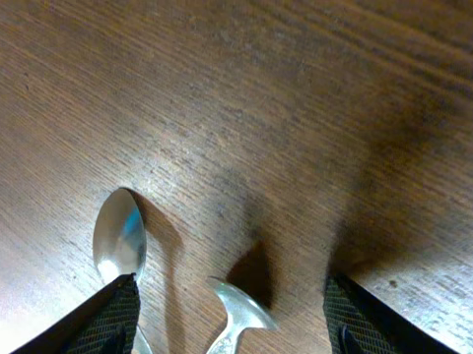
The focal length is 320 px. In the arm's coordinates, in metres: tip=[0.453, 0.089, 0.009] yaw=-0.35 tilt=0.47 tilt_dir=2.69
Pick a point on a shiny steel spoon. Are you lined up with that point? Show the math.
Shiny steel spoon: at (118, 231)
Spot straight below the gripper: (252, 261)
Offset right in the image ≈ -0.054 m
Offset up in the image ≈ -0.001 m
Image right, in the arm's axes = (cos(yaw), sin(yaw)) = (cos(-0.35), sin(-0.35)) = (0.939, -0.343)
Image up, in the arm's axes = (-sin(yaw), cos(yaw)) = (0.343, 0.939)
Move = offset right × image right + offset up × image up = -0.054 × (0.939, -0.343) + (-0.001) × (0.343, 0.939) = (-0.051, 0.018) m
Goal = tip + move = (0.453, 0.089) + (-0.051, 0.018) = (0.402, 0.107) m
Distance to move = √((-0.051)² + 0.018²) = 0.054 m
Lined up (within 0.02 m)? 0.054 ≥ 0.02, so no
